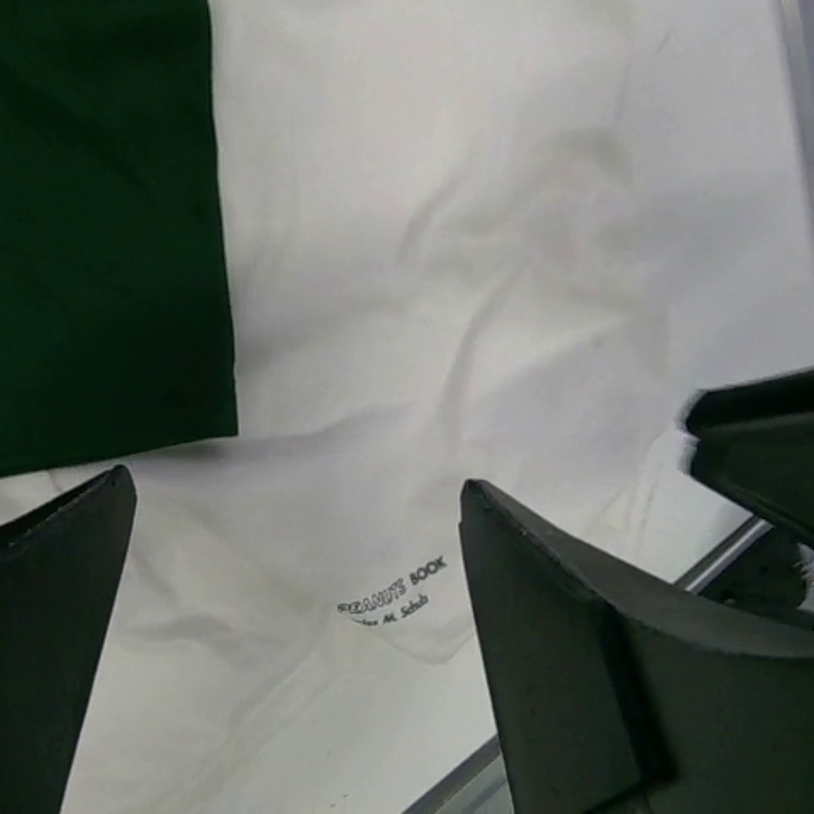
- L/R of the green cloth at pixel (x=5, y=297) w.r.t. gripper: left
- end effector to the green cloth axial (millimetres): 101
